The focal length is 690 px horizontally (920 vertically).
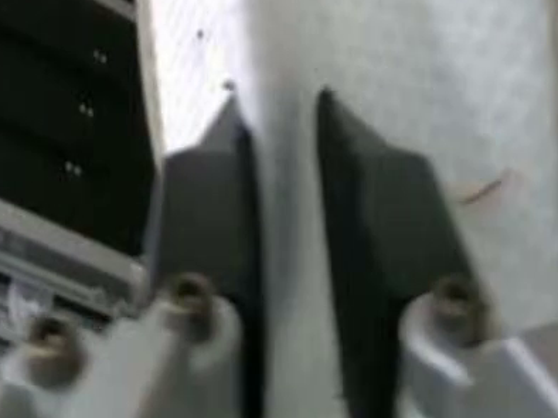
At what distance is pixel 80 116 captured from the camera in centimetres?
138.7

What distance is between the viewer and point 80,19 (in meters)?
1.45

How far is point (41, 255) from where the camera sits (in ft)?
4.30

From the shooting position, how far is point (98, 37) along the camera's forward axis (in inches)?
57.29

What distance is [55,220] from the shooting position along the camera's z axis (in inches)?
51.74

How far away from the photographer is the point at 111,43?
1468 millimetres
